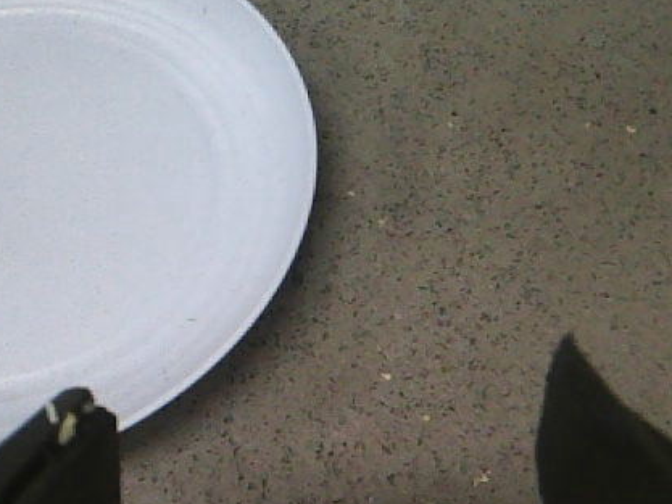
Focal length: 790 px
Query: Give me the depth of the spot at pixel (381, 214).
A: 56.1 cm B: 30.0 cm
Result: B
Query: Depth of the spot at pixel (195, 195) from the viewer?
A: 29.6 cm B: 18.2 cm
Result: A
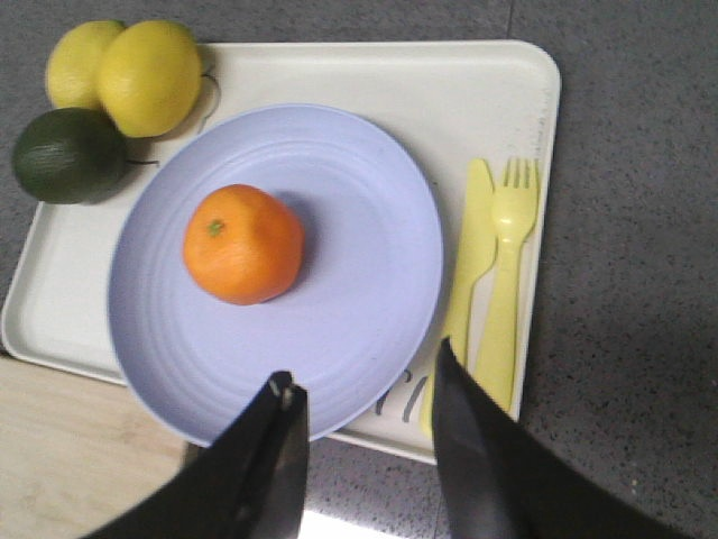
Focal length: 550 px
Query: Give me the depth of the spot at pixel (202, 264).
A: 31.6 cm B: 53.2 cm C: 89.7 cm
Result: A
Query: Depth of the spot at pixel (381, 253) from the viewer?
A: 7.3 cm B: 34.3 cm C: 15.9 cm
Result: B
